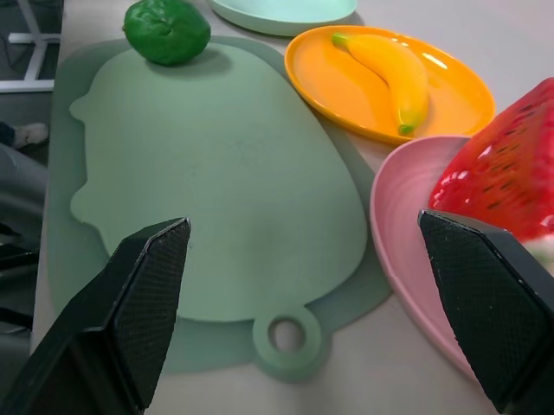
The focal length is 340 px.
At what distance from the camera does the pink plate @ (408,225) appear (m)? No need to be exact. Return JSON. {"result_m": 0.22}
Quick sanity check: the spot at (454,62) more than 0.2 metres out from the camera? Return JSON. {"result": true}
From the camera, how far is the spot at (128,262) (m)? No need to be exact. Return JSON. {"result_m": 0.07}
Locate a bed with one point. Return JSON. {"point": null}
